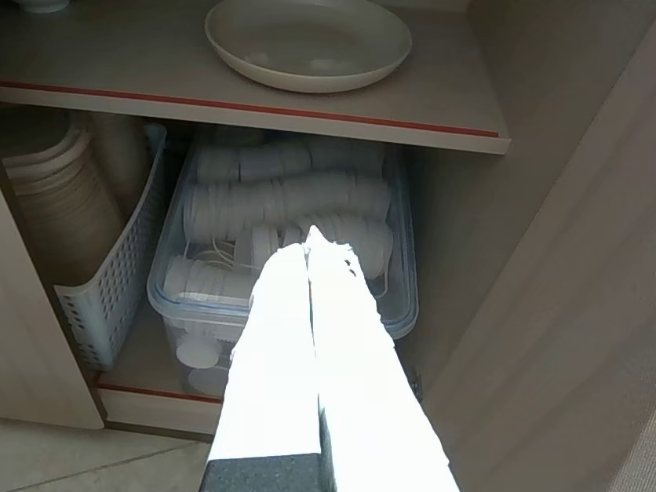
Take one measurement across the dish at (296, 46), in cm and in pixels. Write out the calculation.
Actual size ~ 19.1 cm
Opposite edges: (213, 46), (410, 46)
Size in pixels = 410 - 213 = 197 px
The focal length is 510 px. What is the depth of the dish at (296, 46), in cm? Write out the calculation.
Depth = focal length * actual size / size in pixels = 510 * 19.1 / 197 = 49.4 cm
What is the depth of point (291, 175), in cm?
71.5
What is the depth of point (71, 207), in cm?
57.8
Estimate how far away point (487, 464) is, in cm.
41.5
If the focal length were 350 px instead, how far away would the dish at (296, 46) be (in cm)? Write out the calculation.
Depth = focal length * actual size / size in pixels = 350 * 19.1 / 197 = 33.9 cm
